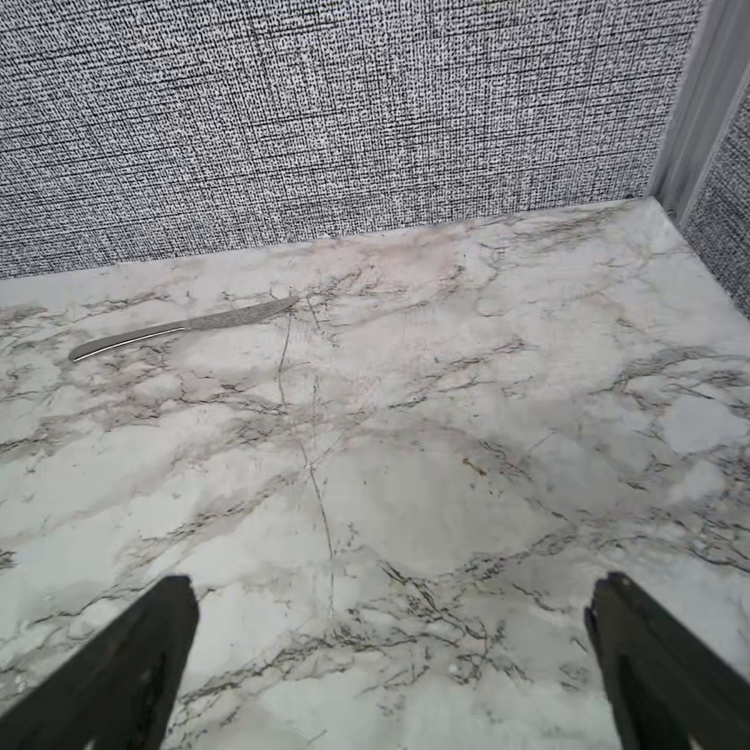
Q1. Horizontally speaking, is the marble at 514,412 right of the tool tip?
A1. yes

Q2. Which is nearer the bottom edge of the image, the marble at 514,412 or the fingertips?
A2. the fingertips

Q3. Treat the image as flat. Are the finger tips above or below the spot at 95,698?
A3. above

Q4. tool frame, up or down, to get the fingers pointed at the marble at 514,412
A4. down

